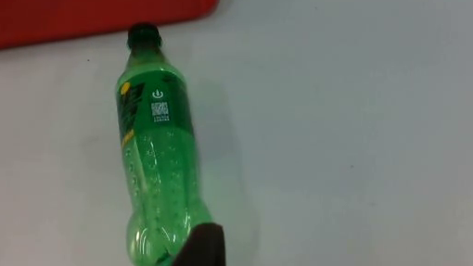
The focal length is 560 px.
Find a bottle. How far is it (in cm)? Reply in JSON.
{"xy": [152, 102], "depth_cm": 43.6}
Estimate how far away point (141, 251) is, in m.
0.38
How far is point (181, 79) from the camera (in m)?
0.47
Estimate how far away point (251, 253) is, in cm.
41.9
